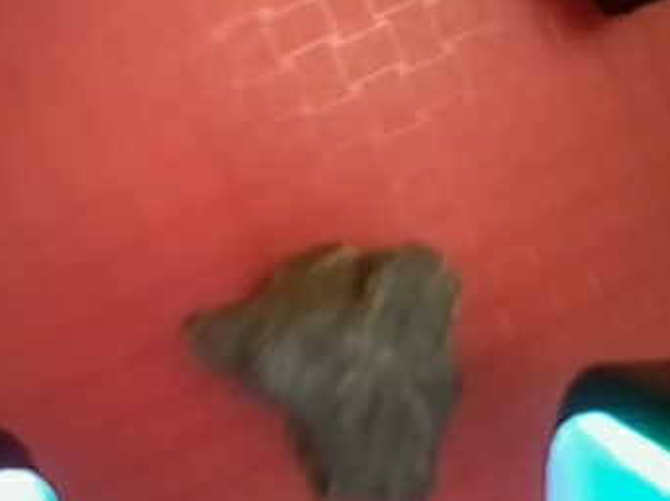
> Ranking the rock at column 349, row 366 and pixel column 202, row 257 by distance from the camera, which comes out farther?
pixel column 202, row 257
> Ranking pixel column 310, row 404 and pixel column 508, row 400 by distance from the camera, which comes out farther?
pixel column 508, row 400
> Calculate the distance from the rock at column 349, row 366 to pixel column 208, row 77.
5.2cm
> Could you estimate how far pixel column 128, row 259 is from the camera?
10.3cm
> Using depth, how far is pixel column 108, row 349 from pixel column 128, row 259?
1.5cm
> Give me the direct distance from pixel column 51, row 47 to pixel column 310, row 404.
6.8cm
